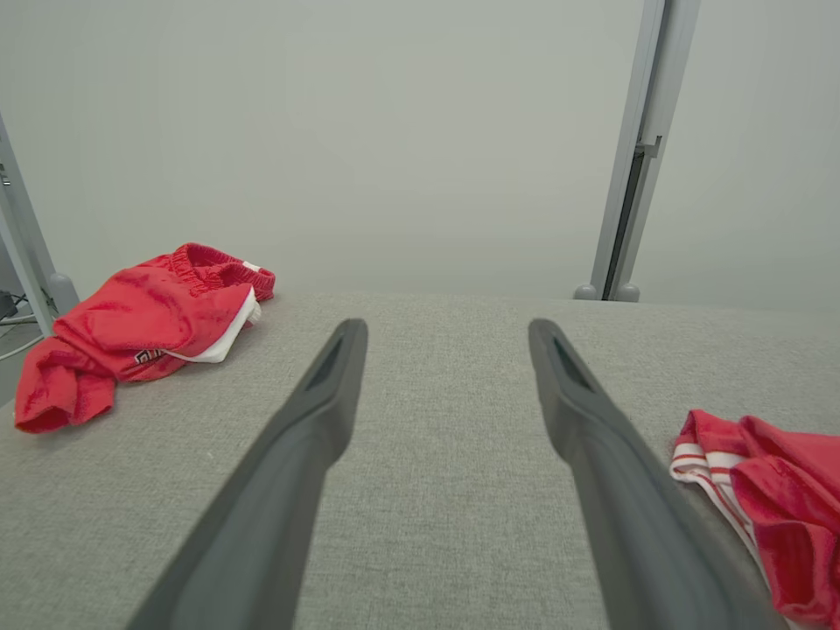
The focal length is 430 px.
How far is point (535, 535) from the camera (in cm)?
21.0
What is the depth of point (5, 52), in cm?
61.5
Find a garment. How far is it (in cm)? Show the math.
Position in the image: (164, 318)
Endpoints: (19, 383), (270, 271)
Apparent size = √((270 - 19)² + (383 - 271)²) = 275 px
Physical size ≈ 22.5 cm
Depth = focal length × physical size / apparent size = 430 × 22.5 / 275 = 35.2 cm
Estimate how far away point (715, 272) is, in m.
0.785
